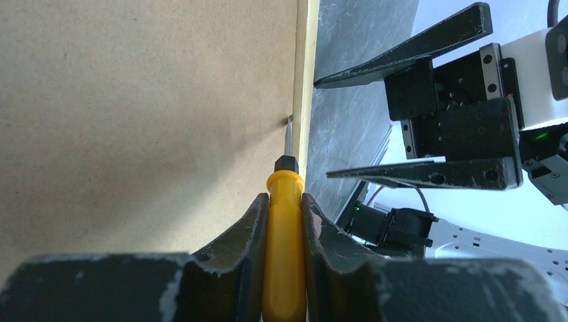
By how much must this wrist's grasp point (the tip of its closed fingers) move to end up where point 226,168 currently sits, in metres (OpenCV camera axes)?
(-0.031, -0.015, 0.005)

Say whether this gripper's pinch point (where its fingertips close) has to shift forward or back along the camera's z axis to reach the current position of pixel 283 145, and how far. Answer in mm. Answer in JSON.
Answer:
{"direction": "forward", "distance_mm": 59}

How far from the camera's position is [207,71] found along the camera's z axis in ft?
0.399

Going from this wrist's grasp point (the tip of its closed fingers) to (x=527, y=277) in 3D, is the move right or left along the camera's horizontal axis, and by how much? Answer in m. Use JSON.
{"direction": "right", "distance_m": 0.029}

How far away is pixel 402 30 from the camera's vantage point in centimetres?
49.3

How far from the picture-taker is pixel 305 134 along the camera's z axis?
218 millimetres

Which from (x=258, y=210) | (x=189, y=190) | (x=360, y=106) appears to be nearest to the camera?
(x=258, y=210)

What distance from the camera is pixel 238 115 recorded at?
0.492ft

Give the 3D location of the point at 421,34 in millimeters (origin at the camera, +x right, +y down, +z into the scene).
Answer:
(94, -90, 204)

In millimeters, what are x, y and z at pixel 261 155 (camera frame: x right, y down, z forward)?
(-17, -4, 185)

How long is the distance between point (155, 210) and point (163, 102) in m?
0.045

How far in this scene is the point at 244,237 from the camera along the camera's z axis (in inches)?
3.48

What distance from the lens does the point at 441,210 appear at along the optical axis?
79.2cm

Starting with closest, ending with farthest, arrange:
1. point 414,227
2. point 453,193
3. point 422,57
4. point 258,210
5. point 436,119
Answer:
point 258,210 → point 422,57 → point 436,119 → point 414,227 → point 453,193

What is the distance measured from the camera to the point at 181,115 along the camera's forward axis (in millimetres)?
117

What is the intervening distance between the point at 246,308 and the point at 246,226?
0.037 metres

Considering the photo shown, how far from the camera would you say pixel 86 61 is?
0.080 m

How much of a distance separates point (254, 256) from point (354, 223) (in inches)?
19.02

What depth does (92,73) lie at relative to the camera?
0.083m

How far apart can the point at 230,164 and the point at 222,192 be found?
0.017 metres

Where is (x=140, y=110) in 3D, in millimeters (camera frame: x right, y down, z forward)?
(-51, -18, 100)

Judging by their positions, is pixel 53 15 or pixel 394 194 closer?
pixel 53 15

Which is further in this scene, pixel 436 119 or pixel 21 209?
pixel 436 119

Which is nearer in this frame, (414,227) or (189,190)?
(189,190)

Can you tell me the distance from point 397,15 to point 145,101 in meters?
0.437

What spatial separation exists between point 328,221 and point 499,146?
157mm

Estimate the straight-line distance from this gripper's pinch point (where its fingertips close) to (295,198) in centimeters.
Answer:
2.1
